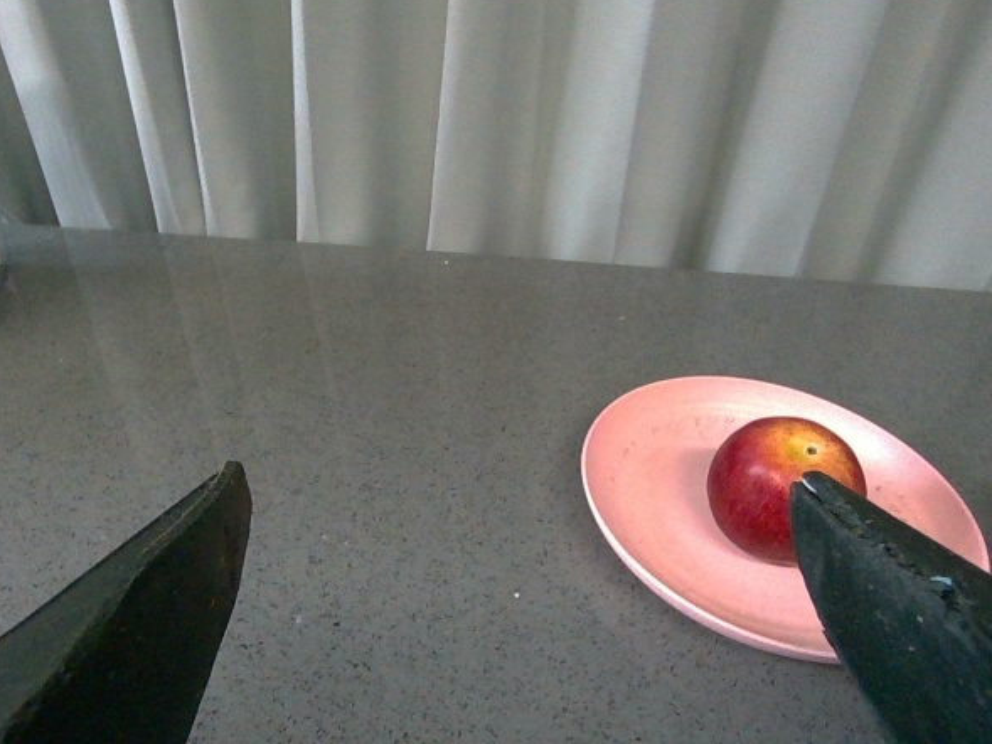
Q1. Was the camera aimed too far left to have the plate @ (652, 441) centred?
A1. Yes

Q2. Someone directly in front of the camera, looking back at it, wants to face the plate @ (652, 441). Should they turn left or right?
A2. Left

